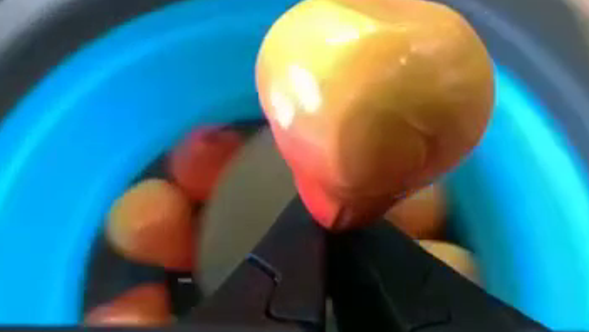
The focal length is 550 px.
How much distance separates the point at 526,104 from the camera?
166 millimetres

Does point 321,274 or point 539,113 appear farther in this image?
point 539,113

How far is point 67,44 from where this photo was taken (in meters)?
0.170

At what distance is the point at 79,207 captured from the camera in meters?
0.188

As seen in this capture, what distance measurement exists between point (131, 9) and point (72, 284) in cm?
9.4

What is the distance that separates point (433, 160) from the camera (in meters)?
0.081

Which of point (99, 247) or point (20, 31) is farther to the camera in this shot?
point (99, 247)

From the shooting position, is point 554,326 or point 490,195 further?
point 490,195

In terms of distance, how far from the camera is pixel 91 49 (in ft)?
0.582

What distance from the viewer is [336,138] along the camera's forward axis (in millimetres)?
76

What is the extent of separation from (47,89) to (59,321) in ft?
0.245

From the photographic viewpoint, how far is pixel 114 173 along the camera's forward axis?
0.193m

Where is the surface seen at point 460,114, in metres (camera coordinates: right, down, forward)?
(0.024, -0.007, 0.079)

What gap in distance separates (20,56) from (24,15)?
5.390ft

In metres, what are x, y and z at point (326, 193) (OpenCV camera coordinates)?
(0.005, 0.004, 0.083)

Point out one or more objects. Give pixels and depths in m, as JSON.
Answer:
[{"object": "yellow-orange toy fruit", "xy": [373, 99], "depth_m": 0.075}, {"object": "teal plastic bowl", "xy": [4, 227], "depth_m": 0.165}]

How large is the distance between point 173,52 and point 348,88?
130 millimetres

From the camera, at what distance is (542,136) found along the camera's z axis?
0.163m
